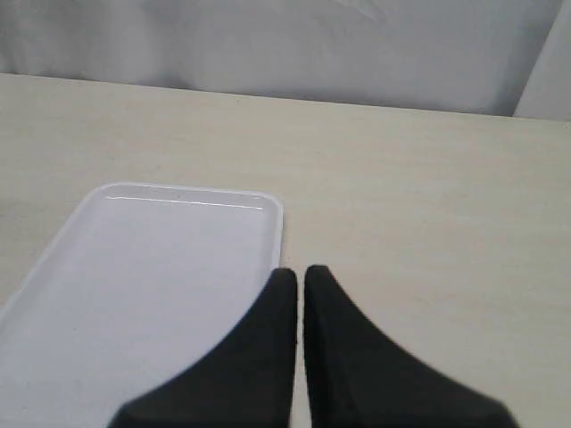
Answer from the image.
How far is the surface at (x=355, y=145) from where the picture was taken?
59.5 centimetres, roughly.
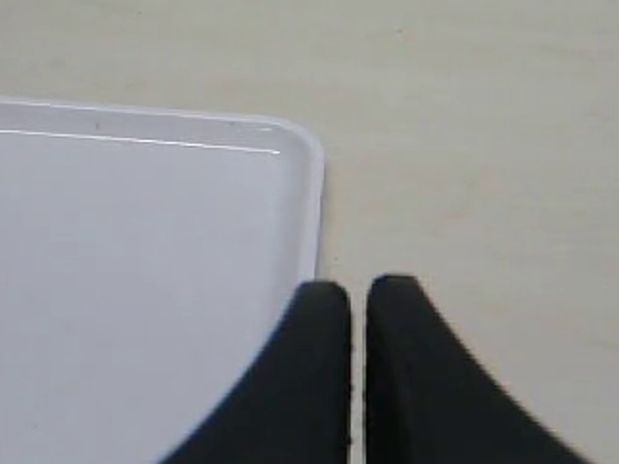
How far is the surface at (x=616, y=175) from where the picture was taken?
46.1 centimetres, roughly.
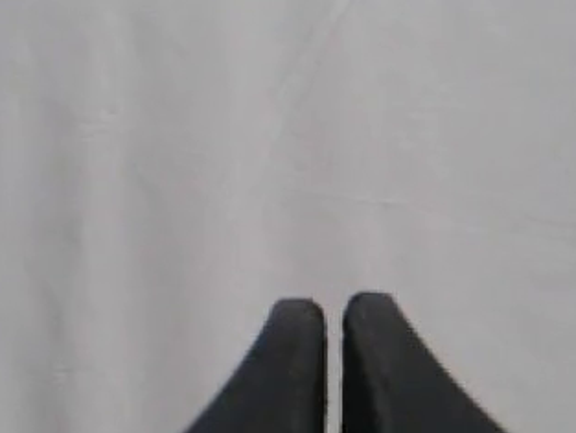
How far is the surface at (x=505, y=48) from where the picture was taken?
77.4 centimetres, roughly.
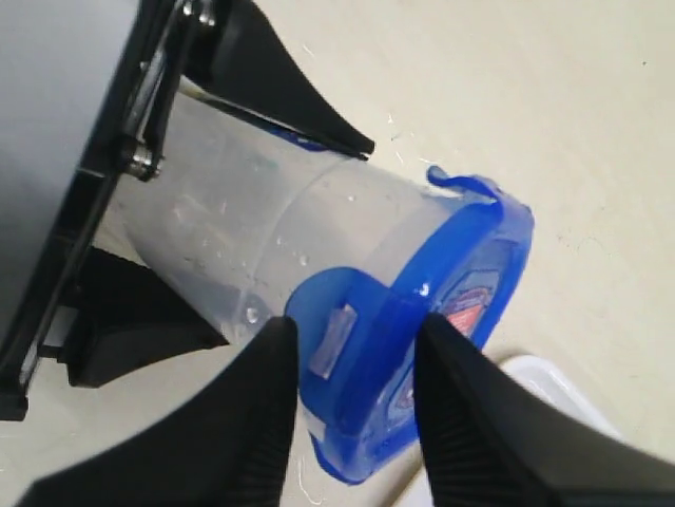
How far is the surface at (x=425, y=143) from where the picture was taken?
29.3 centimetres, roughly.
